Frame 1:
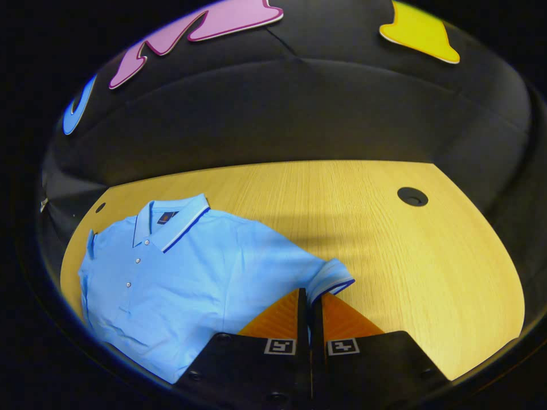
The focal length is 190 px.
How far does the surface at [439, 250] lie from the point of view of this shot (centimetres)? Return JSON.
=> {"estimate_cm": 14.7}
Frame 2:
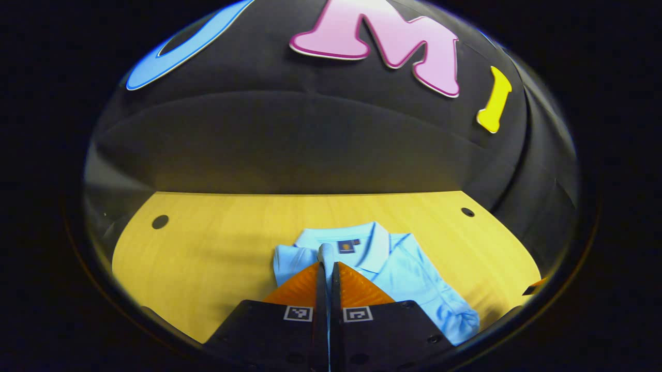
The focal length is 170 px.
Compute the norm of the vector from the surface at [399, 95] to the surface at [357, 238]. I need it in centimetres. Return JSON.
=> {"estimate_cm": 28.5}
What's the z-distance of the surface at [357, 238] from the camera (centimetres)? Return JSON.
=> {"estimate_cm": 26.7}
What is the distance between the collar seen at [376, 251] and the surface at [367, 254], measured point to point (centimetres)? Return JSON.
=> {"estimate_cm": 1.7}
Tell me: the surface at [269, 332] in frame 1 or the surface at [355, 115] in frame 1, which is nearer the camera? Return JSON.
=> {"estimate": "surface at [269, 332] in frame 1"}
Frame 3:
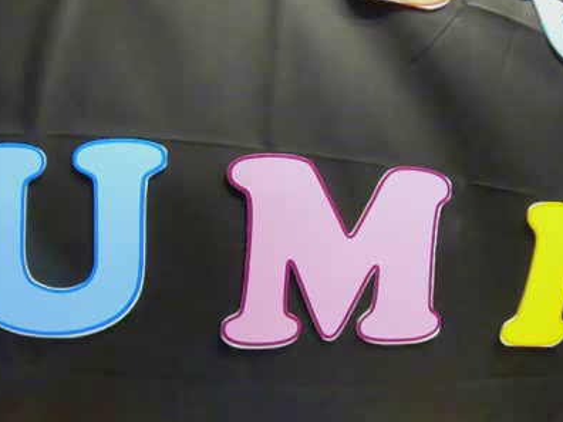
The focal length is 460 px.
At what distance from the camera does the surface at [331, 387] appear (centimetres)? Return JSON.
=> {"estimate_cm": 65.1}
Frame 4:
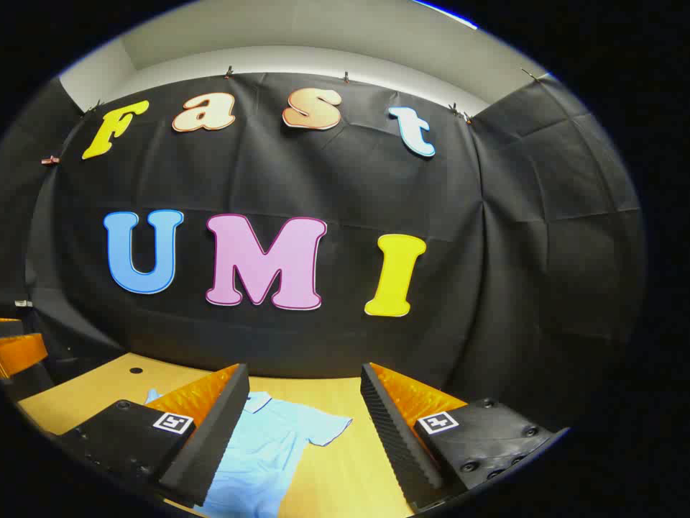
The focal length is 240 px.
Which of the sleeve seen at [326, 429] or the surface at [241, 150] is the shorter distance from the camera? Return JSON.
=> {"estimate": "sleeve seen at [326, 429]"}
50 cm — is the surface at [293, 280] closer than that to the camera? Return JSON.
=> {"estimate": false}
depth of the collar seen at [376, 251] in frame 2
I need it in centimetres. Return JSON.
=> {"estimate_cm": 24.2}
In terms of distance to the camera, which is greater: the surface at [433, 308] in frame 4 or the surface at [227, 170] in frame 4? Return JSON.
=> {"estimate": "surface at [433, 308] in frame 4"}
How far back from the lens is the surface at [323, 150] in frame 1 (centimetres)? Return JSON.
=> {"estimate_cm": 33.3}
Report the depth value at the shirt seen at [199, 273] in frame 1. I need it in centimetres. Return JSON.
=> {"estimate_cm": 19.4}
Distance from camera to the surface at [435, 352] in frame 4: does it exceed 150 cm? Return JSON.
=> {"estimate": false}
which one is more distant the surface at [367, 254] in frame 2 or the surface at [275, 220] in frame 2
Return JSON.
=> {"estimate": "surface at [275, 220] in frame 2"}
